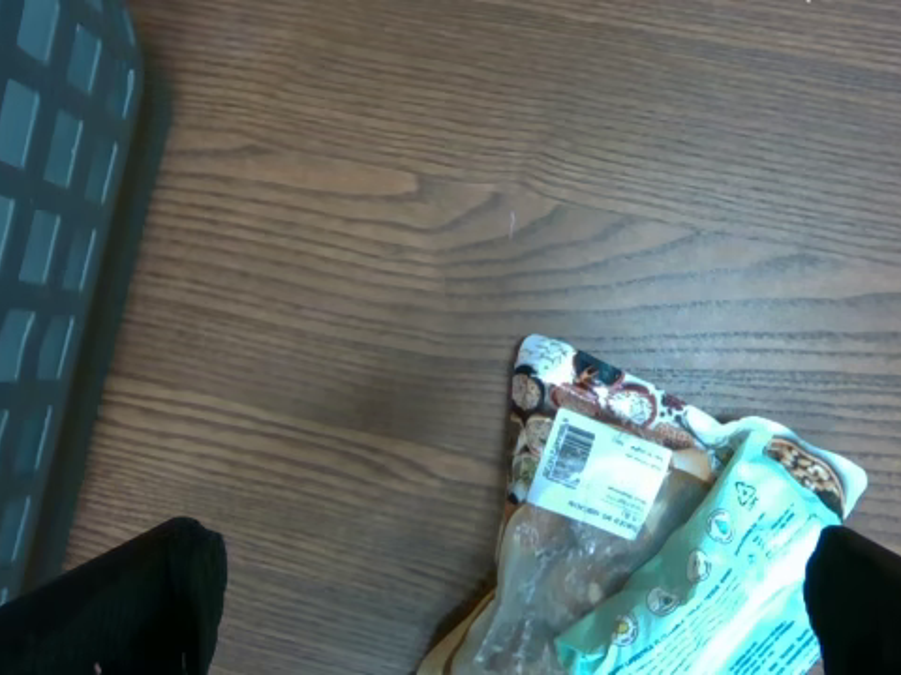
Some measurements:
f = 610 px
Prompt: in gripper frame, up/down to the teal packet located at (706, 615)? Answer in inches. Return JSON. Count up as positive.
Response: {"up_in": -4.6}

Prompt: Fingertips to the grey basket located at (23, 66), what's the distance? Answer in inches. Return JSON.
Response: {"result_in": 8.4}

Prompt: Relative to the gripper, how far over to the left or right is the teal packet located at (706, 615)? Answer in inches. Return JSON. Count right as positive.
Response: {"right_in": 2.9}

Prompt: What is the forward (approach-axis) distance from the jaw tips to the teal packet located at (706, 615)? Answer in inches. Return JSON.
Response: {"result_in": 3.3}

